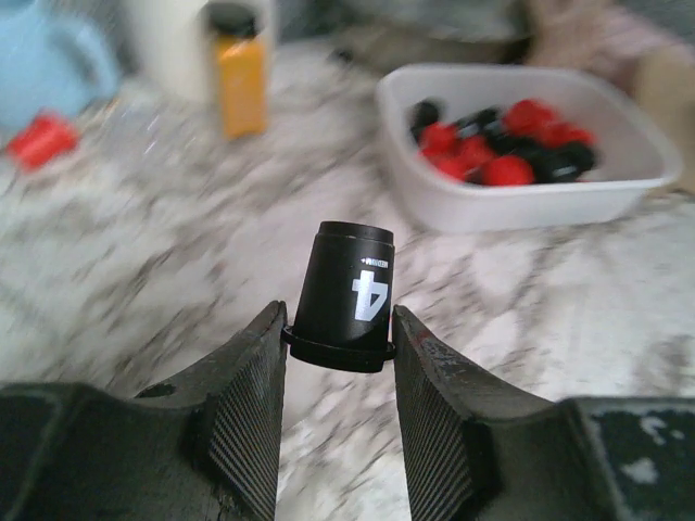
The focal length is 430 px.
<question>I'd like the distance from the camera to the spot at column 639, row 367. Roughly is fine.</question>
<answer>Maybe 0.31 m.</answer>
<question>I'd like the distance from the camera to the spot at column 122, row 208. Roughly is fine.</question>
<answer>Maybe 0.33 m.</answer>
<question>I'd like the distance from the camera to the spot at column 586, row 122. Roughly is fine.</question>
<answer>Maybe 0.44 m.</answer>
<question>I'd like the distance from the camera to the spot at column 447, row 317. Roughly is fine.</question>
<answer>Maybe 0.31 m.</answer>
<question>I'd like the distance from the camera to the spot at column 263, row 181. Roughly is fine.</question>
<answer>Maybe 0.36 m.</answer>
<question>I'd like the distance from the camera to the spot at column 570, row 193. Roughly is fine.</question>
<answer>Maybe 0.32 m.</answer>
